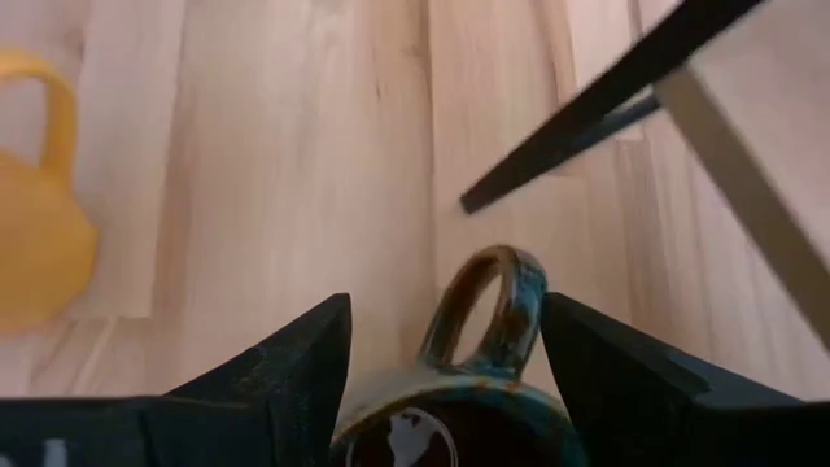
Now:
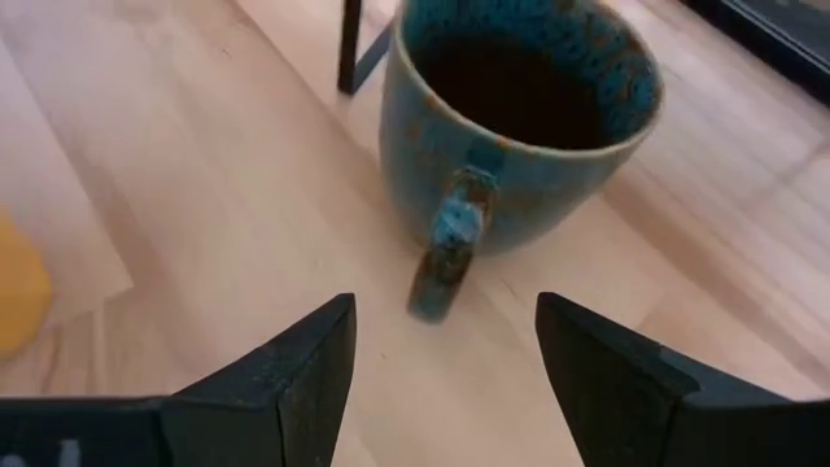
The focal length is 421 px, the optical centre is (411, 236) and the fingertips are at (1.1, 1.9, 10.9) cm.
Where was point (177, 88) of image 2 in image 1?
[306, 109]
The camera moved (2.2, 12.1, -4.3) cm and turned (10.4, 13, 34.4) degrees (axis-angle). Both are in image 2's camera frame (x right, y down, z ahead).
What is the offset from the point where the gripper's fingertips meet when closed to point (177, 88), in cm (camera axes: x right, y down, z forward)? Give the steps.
Same point in image 1: (306, 109)
Lens distortion: small
With the camera's turn undone = (306, 109) rotated by (-10.4, -13, -34.4) degrees = (169, 292)
Disparity in y = 292 − 88 = 204 px
Pixels from centre = 292 − 236 = 56 px
Depth = (focal length × move down − pixels from centre × move ahead) / disparity = (421 × 12.1 − 56 × (-4.3)) / 204 = (5094.1 − (-240.8)) / 204 = 5334.9 / 204 = 26.2 cm
Right of the camera ≈ -14.8 cm
Down from the camera ≈ -9.3 cm
Offset = (right, down, depth) − fingertips = (-14.8, -9.3, 26.2) − (1.1, 1.9, 10.9) = (-15.9, -11.2, 15.3) cm
Between the fingers? no
